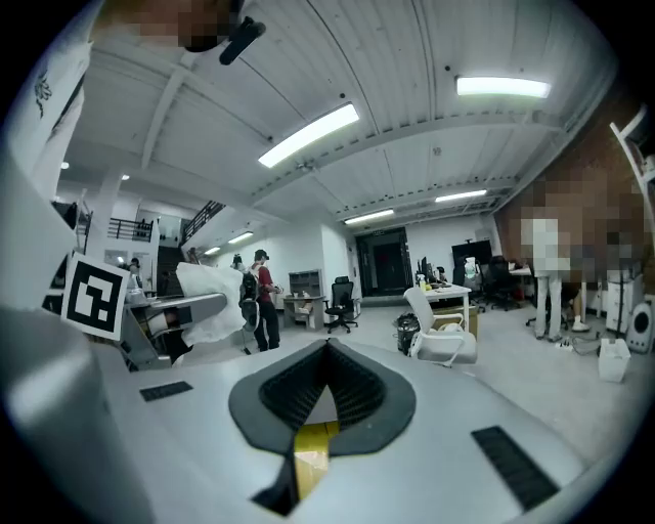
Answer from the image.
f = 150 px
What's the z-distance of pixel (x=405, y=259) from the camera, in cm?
441.9 cm

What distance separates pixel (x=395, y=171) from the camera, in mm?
2515 mm

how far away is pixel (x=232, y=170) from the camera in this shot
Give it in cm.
209.2 cm

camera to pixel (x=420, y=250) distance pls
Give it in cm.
423.1 cm

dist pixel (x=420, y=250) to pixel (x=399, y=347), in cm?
334.4 cm

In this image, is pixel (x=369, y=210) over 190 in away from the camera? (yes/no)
no

